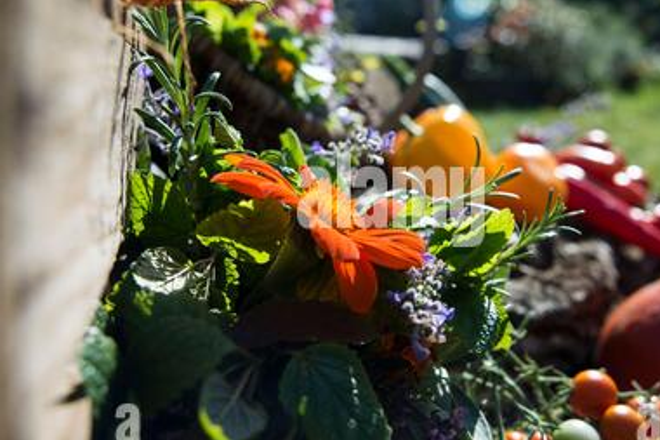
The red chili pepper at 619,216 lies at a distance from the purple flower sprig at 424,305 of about 46.1 cm.
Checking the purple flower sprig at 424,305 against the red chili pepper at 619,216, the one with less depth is the purple flower sprig.
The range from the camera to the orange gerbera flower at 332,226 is 55.1 cm.
